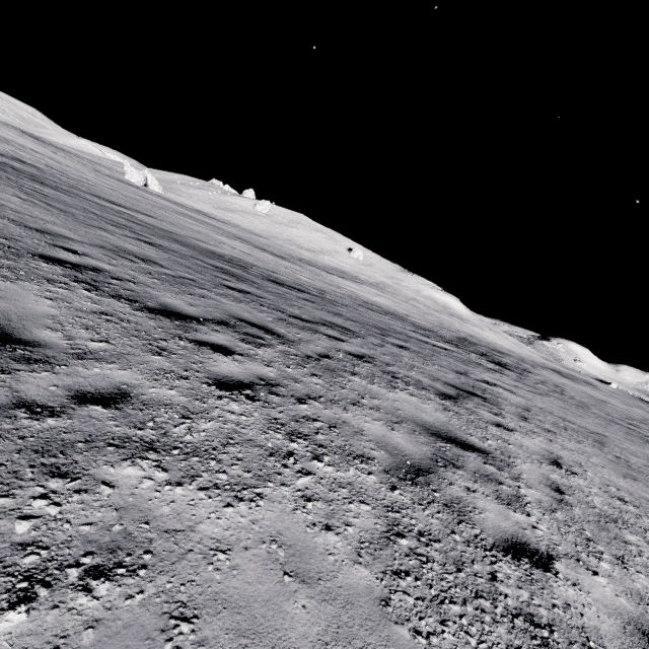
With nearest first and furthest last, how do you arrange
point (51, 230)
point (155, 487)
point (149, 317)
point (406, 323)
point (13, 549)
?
1. point (13, 549)
2. point (155, 487)
3. point (149, 317)
4. point (51, 230)
5. point (406, 323)

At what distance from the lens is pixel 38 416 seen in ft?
7.18

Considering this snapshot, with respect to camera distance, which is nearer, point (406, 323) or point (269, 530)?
point (269, 530)

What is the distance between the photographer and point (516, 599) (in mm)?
2363

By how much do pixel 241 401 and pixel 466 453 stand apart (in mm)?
3251

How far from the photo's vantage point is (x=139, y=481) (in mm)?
2029

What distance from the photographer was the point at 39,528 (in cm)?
156

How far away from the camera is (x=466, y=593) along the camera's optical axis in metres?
2.23

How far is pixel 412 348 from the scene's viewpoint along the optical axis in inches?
468

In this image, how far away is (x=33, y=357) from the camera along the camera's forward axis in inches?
109

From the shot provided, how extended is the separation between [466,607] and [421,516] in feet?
2.41

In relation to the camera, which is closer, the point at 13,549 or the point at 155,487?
the point at 13,549

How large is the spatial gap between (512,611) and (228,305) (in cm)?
637

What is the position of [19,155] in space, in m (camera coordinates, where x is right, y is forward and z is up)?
(-20.92, 22.28, 11.59)

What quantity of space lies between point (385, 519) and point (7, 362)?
3261 millimetres

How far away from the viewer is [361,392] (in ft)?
17.1

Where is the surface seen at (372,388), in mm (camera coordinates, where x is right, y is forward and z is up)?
(835, 5625, -1116)

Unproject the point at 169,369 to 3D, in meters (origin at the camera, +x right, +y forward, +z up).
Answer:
(-1.66, 3.49, -0.49)

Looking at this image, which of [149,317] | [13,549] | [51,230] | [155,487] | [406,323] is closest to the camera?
[13,549]

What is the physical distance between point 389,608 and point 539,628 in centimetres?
119

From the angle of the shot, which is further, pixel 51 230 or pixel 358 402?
pixel 51 230

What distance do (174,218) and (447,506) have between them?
91.3 feet

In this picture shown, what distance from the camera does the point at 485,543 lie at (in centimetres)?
284
